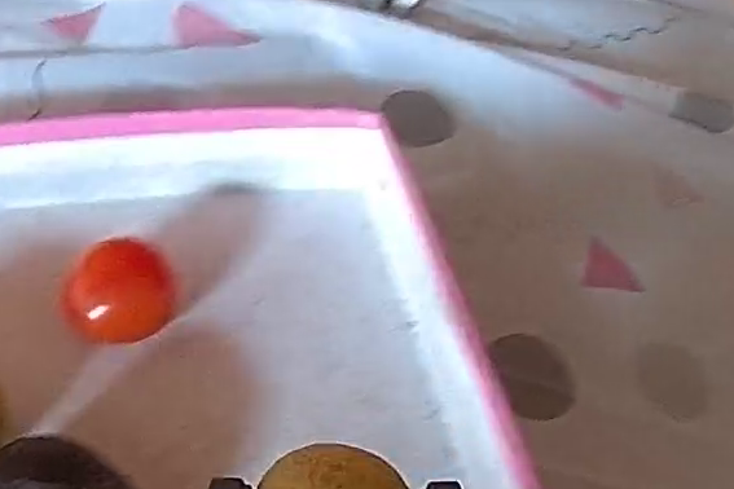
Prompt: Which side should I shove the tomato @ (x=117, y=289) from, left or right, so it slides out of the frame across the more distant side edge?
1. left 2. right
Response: 1.

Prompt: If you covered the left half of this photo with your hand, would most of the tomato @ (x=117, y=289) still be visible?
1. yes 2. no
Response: 2.

